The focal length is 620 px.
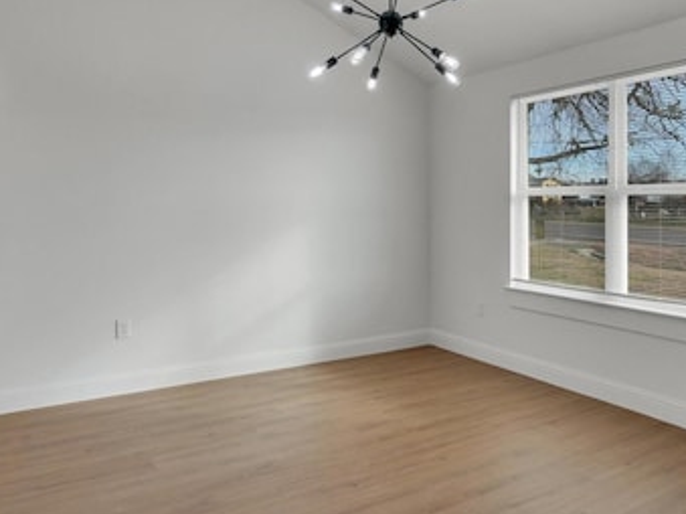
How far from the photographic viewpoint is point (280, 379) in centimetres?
493

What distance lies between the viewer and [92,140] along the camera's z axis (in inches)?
178

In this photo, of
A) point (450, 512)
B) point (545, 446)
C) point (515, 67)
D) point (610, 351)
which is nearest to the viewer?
point (450, 512)

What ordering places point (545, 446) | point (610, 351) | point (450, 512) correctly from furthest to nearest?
point (610, 351) > point (545, 446) > point (450, 512)

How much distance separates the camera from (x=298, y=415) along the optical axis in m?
4.09

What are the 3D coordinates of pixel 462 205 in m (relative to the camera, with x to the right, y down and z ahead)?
(1.08, -0.46, 5.38)

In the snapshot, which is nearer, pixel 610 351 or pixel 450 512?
pixel 450 512

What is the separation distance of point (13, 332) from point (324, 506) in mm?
2595

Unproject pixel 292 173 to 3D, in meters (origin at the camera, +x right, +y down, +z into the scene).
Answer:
(-0.39, -0.70, 5.18)

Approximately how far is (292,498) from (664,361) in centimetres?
234

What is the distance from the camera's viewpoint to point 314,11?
202 inches

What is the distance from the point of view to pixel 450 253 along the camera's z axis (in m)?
5.57

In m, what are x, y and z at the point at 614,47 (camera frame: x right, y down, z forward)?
(1.82, -1.40, 3.83)

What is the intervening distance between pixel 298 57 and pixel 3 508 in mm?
3618

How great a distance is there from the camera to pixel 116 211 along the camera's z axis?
4608 millimetres

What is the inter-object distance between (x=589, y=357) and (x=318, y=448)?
1.97 meters

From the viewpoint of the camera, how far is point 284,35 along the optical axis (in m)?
5.04

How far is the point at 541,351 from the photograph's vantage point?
181 inches

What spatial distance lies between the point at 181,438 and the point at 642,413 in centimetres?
282

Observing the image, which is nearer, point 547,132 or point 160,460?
point 160,460

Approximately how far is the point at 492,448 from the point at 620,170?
203cm

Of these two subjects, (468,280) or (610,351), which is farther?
(468,280)

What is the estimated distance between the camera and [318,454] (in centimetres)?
348
